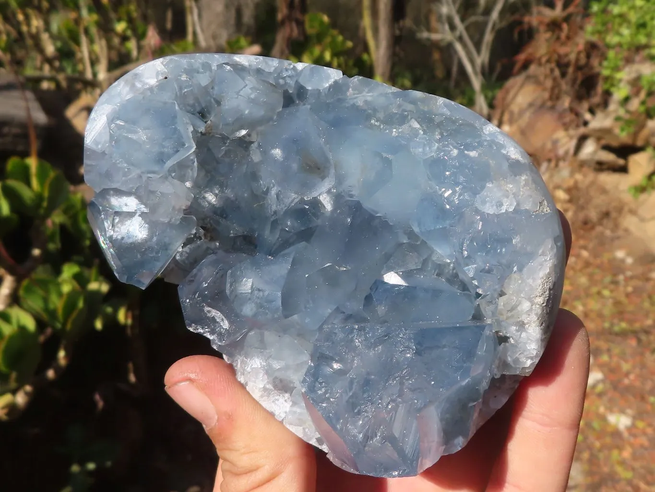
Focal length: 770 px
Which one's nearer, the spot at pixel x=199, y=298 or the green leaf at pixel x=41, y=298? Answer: the spot at pixel x=199, y=298
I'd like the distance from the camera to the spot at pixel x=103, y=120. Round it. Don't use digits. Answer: thirty-seven centimetres
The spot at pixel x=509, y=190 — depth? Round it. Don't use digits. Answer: thirty-seven centimetres
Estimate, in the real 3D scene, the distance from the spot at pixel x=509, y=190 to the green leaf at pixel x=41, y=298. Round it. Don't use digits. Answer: thirty-four centimetres
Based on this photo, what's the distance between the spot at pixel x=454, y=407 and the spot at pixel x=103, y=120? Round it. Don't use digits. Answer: twenty-two centimetres
